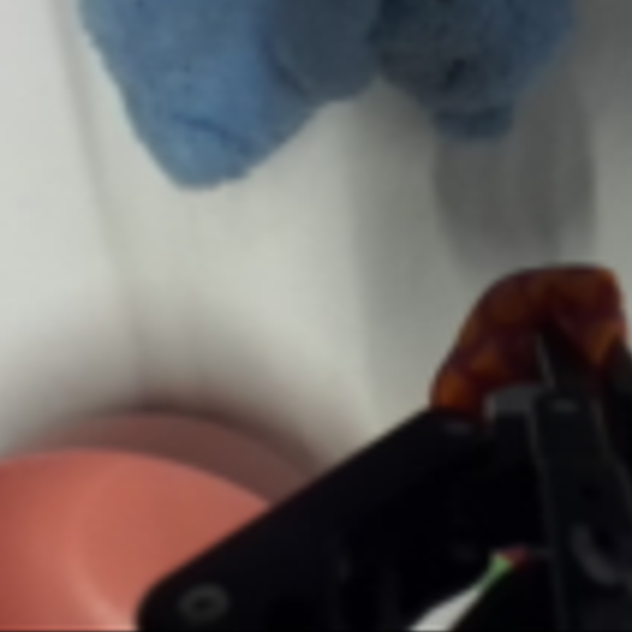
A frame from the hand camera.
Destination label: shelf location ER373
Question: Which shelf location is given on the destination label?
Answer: ER373

Question: How far back from the lens is the pink bowl seen at (50, 539) (cm)?
Answer: 32.9

Question: Say the depth of the surface at (509, 140). Measure in cm.
Answer: 23.6

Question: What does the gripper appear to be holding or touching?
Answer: It appears to be holding or touching a glossy, amber-brown item with a mottled look.

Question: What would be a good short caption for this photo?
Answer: Robot gripper over a white surface

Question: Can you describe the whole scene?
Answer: A black gripper reaches in from the lower right over a pale surface, with a glossy amber-brown item at its tip. A smooth, rounded pinkish-orange object sits at the lower left, and a soft-looking blue object is at the top. The image is rather blurry.

